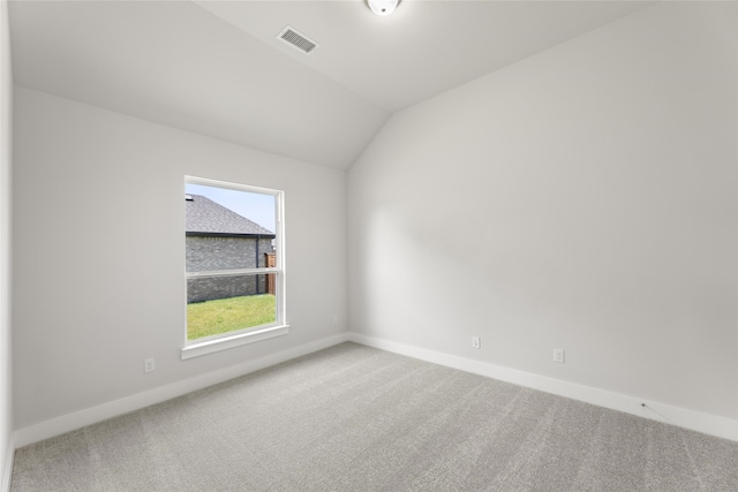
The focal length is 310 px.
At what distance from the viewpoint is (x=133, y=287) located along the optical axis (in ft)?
8.47

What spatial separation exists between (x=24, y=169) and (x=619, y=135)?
4.39 m

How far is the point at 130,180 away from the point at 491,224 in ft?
10.8

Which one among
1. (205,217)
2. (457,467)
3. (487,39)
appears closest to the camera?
(457,467)

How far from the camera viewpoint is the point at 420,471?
71.1 inches

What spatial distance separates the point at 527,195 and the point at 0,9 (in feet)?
11.9

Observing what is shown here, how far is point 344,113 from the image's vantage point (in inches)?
141

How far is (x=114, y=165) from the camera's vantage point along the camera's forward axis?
2.51 meters

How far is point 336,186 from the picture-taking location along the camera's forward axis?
14.3 ft

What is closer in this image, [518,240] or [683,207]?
[683,207]

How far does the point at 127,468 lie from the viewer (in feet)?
6.08

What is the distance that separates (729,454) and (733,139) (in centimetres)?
200

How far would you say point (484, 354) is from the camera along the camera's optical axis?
3133 mm

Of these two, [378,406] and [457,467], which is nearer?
[457,467]

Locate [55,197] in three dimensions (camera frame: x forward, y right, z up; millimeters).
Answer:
(2254, -2294, 355)

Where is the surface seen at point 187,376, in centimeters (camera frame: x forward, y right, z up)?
(287, -169, -121)

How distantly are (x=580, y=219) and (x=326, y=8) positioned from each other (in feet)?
8.57

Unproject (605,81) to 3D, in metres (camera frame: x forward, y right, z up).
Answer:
(2.48, 1.91, 1.33)

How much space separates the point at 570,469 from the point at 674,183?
2.08 m

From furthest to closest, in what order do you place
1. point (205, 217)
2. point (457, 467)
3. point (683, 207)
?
point (205, 217)
point (683, 207)
point (457, 467)

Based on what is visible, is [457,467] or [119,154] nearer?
[457,467]

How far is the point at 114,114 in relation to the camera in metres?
2.52
